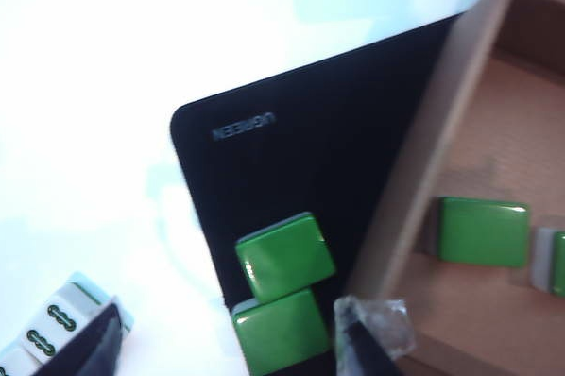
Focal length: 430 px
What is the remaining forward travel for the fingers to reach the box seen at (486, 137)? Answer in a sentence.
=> The forward distance from the fingertips along the gripper's pointing direction to the box seen at (486, 137) is 14.9 centimetres.
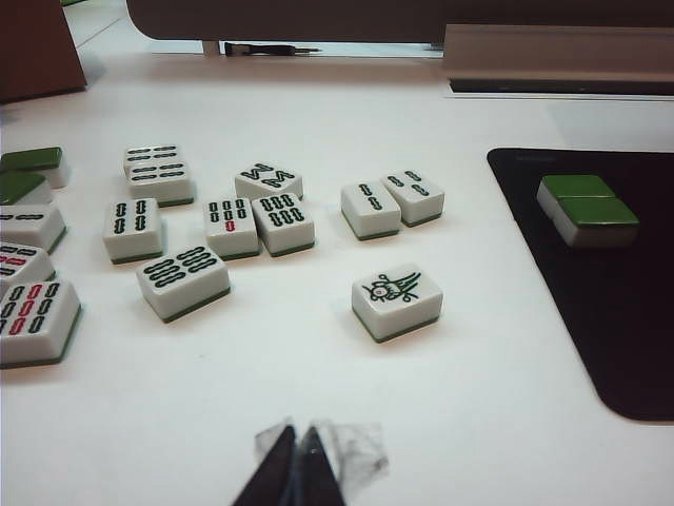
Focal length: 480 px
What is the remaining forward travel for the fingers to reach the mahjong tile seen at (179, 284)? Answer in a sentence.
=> The forward distance from the fingertips along the gripper's pointing direction to the mahjong tile seen at (179, 284) is 16.3 centimetres.
